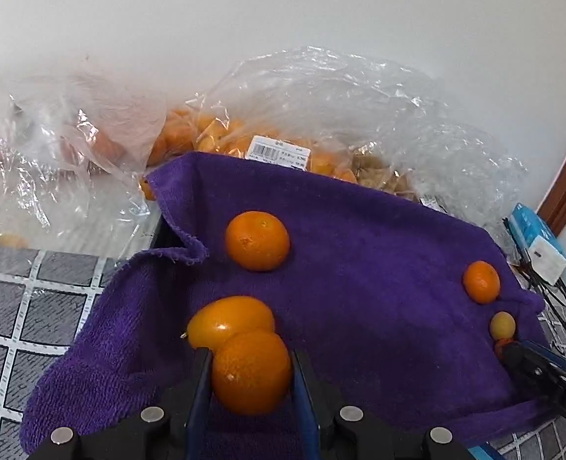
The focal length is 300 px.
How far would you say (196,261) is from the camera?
143 mm

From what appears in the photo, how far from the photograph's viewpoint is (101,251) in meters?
0.164

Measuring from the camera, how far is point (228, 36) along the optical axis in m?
0.303

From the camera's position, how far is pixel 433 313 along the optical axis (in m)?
0.212

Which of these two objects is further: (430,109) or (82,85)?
(430,109)

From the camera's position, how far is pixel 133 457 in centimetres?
4.8

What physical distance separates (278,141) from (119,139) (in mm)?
148

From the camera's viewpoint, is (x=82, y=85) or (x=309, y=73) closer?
(x=82, y=85)

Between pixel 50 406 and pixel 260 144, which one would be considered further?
pixel 260 144

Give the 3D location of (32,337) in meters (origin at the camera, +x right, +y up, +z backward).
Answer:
(-0.132, -0.052, -0.112)

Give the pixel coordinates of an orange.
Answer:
(250,371)

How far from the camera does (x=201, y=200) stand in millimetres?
213

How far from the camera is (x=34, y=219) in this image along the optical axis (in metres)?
0.154

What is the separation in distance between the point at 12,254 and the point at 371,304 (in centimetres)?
24.4

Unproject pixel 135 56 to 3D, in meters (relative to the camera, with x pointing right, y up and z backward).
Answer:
(-0.167, 0.220, -0.295)

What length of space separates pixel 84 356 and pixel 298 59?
0.303m

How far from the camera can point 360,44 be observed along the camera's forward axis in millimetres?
324

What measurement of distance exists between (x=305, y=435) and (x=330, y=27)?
392 mm
